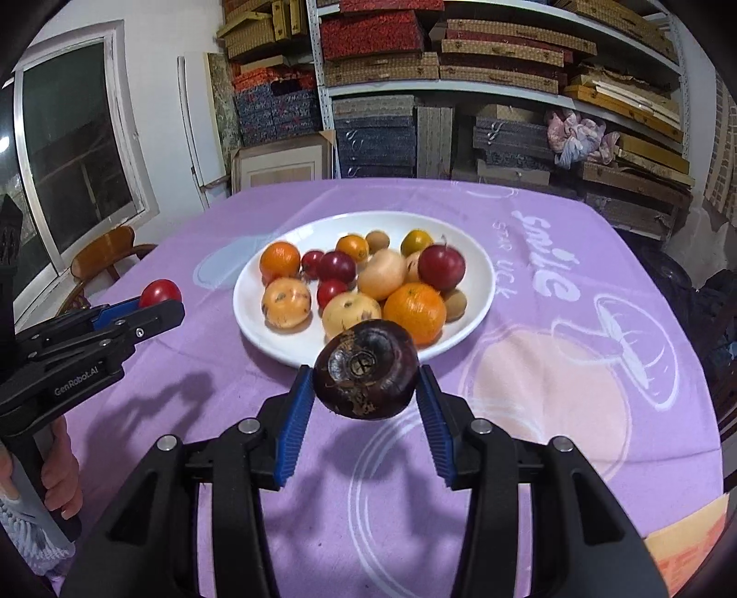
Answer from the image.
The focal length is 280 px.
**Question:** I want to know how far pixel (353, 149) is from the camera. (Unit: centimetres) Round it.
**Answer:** about 125 centimeters

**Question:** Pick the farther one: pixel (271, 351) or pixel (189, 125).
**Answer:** pixel (189, 125)

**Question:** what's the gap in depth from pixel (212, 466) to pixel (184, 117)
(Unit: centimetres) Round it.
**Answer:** about 96 centimeters

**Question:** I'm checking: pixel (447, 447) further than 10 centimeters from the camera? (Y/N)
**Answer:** N

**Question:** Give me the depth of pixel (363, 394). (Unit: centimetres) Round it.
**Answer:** about 10 centimeters

